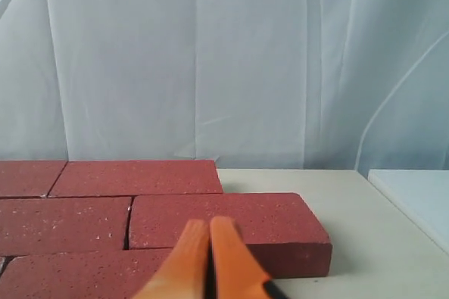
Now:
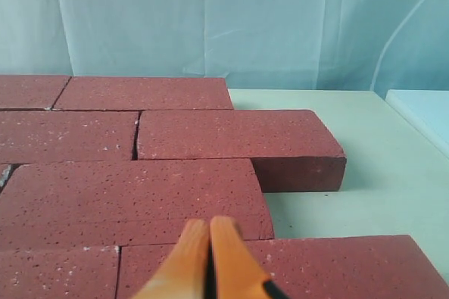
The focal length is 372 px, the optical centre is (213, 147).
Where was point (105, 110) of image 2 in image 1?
[99, 197]
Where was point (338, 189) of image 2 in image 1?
[326, 274]
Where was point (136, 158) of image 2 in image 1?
[128, 247]
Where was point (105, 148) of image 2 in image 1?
[98, 237]
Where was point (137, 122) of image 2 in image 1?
[129, 208]
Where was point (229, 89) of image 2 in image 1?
[220, 171]
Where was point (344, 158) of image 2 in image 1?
[329, 244]
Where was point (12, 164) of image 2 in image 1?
[6, 256]
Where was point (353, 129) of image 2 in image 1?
[338, 210]
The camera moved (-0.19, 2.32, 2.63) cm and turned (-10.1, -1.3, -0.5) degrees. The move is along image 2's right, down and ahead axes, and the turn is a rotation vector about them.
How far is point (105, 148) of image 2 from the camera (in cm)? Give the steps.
In image 1: (98, 237)
Lens distortion: small
Without the rotation = (98, 237) rotated by (10.1, 1.3, 0.5) degrees = (110, 168)
Shift in y = 168 - 148 = 20 px
Pixels from centre = 168 - 147 = 21 px
Depth = (focal length · move down - pixels from centre · move ahead) / shift = (372 · 2.32 - 21 · 2.63) / 20 = (863.04 - 55.23) / 20 = 807.81 / 20 = 40.4 cm
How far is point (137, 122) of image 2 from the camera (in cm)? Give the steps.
In image 1: (129, 208)
Lens distortion: small
Without the rotation = (129, 208) rotated by (10.1, 1.3, 0.5) degrees = (139, 141)
Shift in y = 141 - 122 = 19 px
Pixels from centre = 141 - 147 = -6 px
Depth = (focal length · move down - pixels from centre · move ahead) / shift = (372 · 2.32 - (-6) · 2.63) / 19 = (863.04 - (-15.78)) / 19 = 878.82 / 19 = 46.3 cm
